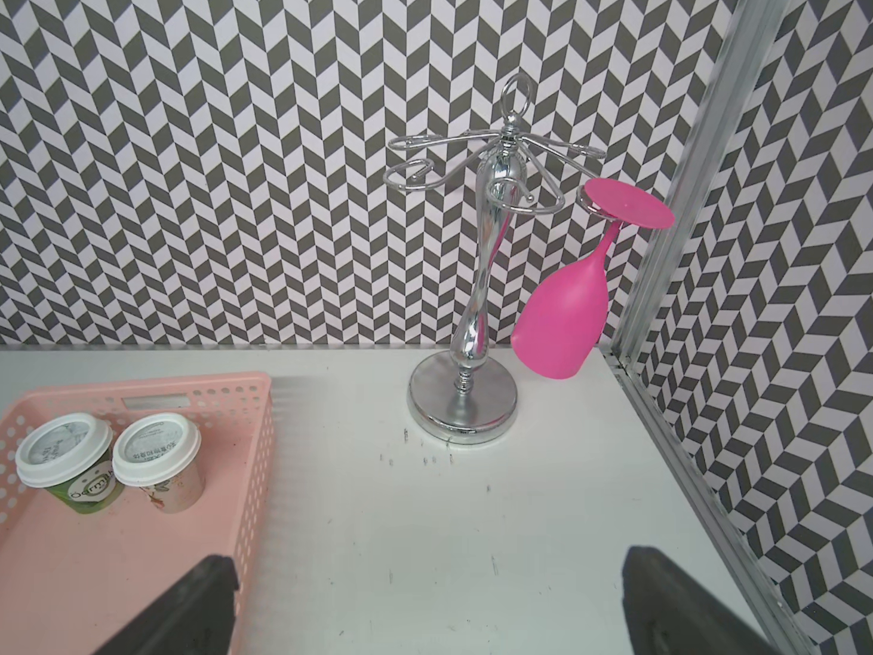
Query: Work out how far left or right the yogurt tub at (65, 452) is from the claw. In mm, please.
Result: left 317 mm
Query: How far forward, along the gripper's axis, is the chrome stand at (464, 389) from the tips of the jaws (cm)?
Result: ~38.0 cm
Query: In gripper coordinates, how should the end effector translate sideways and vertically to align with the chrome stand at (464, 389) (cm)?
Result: right 7.6 cm, then down 20.6 cm
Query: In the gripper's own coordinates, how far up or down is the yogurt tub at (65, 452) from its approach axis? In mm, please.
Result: down 167 mm
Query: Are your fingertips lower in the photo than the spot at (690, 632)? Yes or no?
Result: no
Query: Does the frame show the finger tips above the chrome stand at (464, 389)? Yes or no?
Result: no
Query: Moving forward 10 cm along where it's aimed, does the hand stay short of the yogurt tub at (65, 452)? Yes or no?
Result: yes
